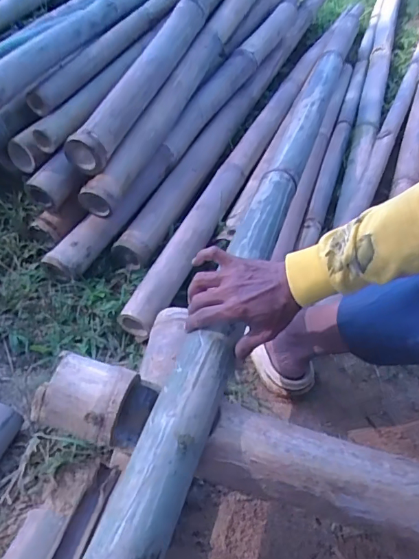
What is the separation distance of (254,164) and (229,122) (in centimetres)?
14.8

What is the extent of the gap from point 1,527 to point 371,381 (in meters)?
0.60

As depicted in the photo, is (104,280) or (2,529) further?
(104,280)

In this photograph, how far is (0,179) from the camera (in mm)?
1027

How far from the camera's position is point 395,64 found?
142.3 centimetres

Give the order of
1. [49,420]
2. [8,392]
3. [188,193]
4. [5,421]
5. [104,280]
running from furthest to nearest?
[188,193], [104,280], [8,392], [5,421], [49,420]

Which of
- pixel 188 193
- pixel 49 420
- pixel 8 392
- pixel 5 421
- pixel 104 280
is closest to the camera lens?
pixel 49 420

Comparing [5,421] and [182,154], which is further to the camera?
[182,154]

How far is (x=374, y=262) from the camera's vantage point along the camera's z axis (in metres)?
0.46

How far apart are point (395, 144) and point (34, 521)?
106.2 cm

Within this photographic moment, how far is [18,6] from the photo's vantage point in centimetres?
132.6

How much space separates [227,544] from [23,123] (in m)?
0.84

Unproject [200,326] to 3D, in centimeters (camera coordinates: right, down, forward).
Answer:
(-1.0, 5.7, 54.8)

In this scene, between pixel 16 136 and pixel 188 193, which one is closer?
pixel 16 136

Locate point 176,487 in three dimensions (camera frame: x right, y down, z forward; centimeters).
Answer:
(-3.1, 19.7, 42.9)

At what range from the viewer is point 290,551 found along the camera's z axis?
591mm

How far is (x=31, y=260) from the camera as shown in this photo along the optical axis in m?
0.93

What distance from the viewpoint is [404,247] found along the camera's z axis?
43.6 centimetres

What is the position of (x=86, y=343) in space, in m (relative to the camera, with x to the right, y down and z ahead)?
(-0.209, 0.109, 0.776)

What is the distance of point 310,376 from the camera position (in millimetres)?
747

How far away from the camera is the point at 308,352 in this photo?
2.323 feet

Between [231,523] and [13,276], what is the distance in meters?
0.60

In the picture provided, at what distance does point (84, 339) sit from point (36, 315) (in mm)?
109
